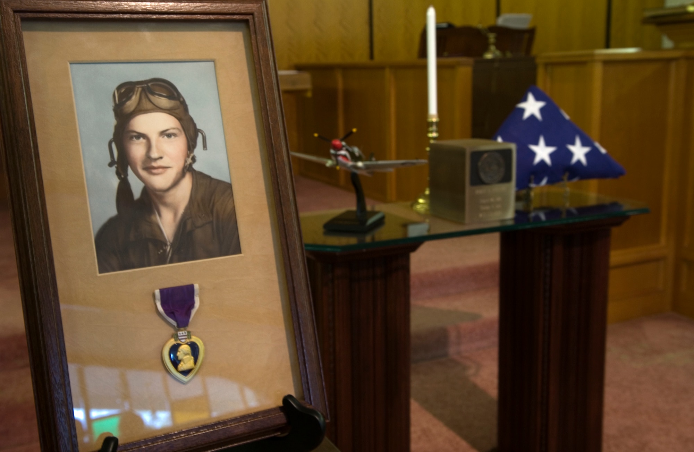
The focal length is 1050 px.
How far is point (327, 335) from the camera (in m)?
2.766
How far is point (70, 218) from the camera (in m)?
1.824
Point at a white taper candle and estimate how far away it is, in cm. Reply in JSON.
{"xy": [431, 60], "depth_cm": 285.3}
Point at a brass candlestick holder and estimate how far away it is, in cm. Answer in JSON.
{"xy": [432, 138], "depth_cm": 301.5}
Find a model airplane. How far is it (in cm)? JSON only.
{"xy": [354, 158], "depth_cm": 288.1}
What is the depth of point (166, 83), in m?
1.875
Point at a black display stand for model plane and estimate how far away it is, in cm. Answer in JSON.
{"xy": [356, 215], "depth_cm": 278.4}
